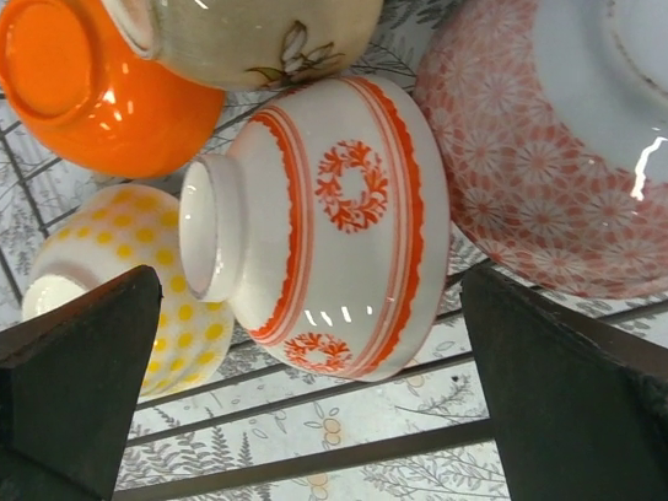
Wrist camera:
> Suppose the image is cut down the middle and the two halves trade places. Would the part of the orange bowl seen at 122,117 then sit in the left-hand half?
No
> If air were blown at the dotted bowl seen at 118,236 from the photo's middle outward, which way would the dotted bowl seen at 118,236 be pushed, right or left?
Left
